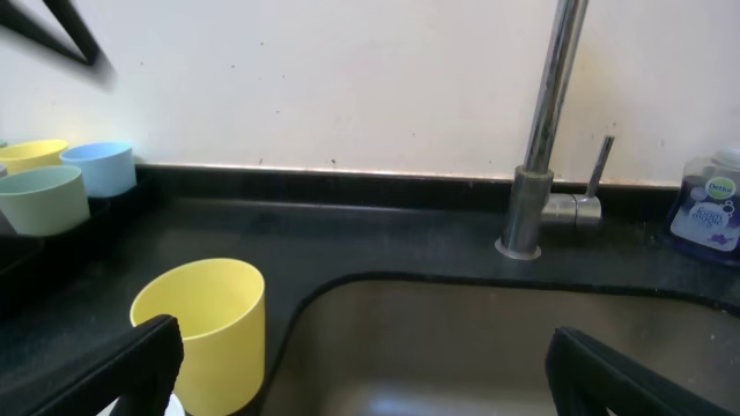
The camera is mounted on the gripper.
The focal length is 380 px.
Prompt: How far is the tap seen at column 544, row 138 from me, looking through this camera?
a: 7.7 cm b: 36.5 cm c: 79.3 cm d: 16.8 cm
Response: b

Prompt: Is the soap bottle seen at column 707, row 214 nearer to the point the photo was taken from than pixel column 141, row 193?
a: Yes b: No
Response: a

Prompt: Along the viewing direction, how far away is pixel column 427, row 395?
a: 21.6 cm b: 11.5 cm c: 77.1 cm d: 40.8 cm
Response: d

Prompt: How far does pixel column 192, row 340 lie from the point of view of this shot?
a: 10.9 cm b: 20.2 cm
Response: b

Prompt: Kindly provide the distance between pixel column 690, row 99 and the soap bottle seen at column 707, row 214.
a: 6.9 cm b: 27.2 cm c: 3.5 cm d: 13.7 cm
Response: d

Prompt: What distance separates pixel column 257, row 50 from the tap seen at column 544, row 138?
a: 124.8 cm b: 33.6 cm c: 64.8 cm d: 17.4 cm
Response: b

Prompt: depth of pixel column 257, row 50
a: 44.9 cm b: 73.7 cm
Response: a

